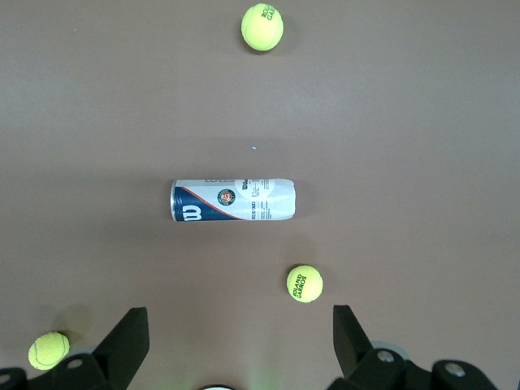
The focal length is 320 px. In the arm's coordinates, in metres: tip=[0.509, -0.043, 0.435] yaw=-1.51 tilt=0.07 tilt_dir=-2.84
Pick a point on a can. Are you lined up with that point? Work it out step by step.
Can: at (240, 199)
Going straight down, the gripper lands at: (249, 192)
Gap right in the image: about -0.016 m
Gap up in the image: about -0.012 m
Image right, in the arm's axes = (cos(yaw), sin(yaw)) = (cos(-1.51), sin(-1.51)) = (0.061, -0.998)
Image up, in the arm's axes = (-sin(yaw), cos(yaw)) = (0.998, 0.061)
Move = gap right * image right + gap up * image up = -0.016 * (0.061, -0.998) + (-0.012) * (0.998, 0.061) = (-0.013, 0.015) m
New position = tip + move = (0.509, -0.043) + (-0.013, 0.015) = (0.496, -0.028) m
Distance to move = sqrt((-0.013)^2 + 0.015^2) = 0.01985 m
Lined up (within 0.02 m)? 0.01985 < 0.02, so yes
